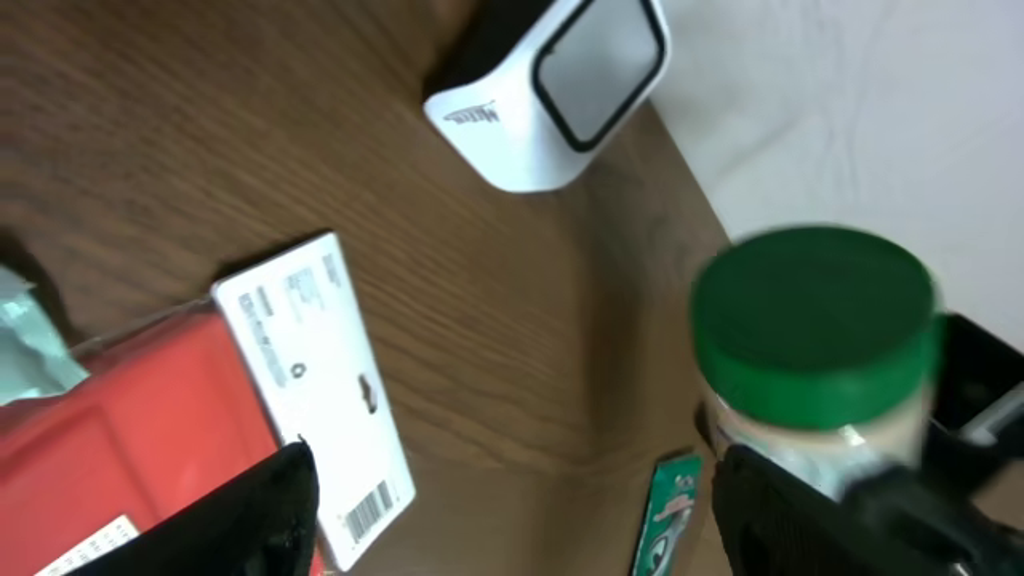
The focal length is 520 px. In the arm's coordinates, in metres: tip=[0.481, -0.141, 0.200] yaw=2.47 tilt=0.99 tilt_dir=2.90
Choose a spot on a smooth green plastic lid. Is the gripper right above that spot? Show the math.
Smooth green plastic lid: pixel (816, 320)
Spot straight below the gripper: (140, 346)
Gap right in the image ≈ 0.092 m
Gap up in the image ≈ 0.021 m
Image right, in the arm's axes = (cos(yaw), sin(yaw)) = (cos(2.47), sin(2.47)) = (-0.783, 0.622)
Image up, in the arm's axes = (-sin(yaw), cos(yaw)) = (-0.622, -0.783)
Move = gap right · image right + gap up · image up = 0.092 · (-0.783, 0.622) + 0.021 · (-0.622, -0.783) = (-0.085, 0.041) m
New position = tip + move = (0.481, -0.141) + (-0.085, 0.041) = (0.396, -0.100) m
Distance to move = √((-0.085)² + 0.041²) = 0.094 m
Lined up (within 0.02 m)? 0.094 ≥ 0.02, so no
